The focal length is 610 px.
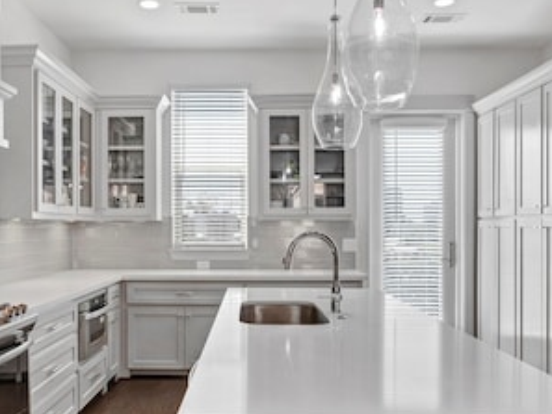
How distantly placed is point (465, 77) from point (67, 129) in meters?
3.43

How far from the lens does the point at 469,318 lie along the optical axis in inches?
214

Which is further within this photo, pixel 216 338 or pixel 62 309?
pixel 62 309

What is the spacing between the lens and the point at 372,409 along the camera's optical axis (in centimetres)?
125

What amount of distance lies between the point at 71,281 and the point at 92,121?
1480 mm

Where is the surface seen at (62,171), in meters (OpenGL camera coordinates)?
(-1.49, 0.24, -4.14)

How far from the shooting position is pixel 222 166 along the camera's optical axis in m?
5.28

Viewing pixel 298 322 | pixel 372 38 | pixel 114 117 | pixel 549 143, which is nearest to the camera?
pixel 372 38

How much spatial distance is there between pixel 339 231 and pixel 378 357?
361 centimetres

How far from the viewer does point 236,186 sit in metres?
5.28

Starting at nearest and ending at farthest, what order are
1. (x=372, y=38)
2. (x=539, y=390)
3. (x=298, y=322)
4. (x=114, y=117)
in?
(x=539, y=390)
(x=372, y=38)
(x=298, y=322)
(x=114, y=117)

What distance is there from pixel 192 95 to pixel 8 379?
134 inches

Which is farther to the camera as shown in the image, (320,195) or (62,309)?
(320,195)

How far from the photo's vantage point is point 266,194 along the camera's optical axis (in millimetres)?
5164

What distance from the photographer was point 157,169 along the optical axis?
502cm

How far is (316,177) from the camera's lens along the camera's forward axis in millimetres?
5198

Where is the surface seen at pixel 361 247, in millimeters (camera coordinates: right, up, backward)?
(728, -358, -5319)

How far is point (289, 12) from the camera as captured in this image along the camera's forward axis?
441 centimetres

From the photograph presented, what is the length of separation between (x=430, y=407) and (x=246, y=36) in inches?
163

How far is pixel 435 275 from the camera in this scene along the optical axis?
5533mm

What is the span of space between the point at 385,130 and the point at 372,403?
14.5 feet

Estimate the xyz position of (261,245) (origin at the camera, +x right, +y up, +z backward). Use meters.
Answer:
(-0.14, -0.35, -5.35)

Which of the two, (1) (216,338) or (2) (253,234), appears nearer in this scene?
(1) (216,338)
